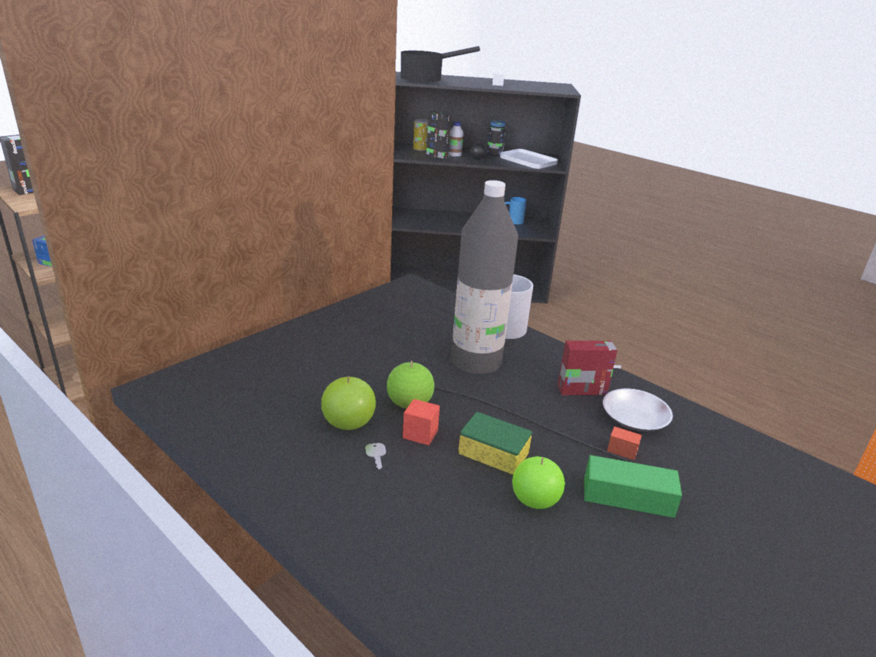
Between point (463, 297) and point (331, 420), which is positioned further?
point (463, 297)

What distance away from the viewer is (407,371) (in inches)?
38.06

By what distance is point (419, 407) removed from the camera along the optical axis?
0.922 meters

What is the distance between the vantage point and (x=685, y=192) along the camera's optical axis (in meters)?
4.626

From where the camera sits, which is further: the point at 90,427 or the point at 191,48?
the point at 191,48

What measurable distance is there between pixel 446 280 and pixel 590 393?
2.071 m

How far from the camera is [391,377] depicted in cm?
97.3

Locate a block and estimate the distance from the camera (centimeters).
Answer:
[624, 443], 91.8 centimeters

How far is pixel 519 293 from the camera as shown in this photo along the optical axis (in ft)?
3.794

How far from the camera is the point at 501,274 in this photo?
1.009 metres

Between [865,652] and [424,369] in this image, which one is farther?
[424,369]

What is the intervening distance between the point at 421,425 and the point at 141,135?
592 millimetres

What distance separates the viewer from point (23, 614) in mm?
1462

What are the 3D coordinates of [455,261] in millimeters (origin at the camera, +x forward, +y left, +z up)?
(3179, -83, 324)

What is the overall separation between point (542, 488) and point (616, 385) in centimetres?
35.1

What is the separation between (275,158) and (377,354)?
0.389 metres

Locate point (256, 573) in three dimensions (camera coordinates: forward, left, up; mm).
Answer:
(1540, 427, -576)

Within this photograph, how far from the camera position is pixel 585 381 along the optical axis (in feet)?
3.419
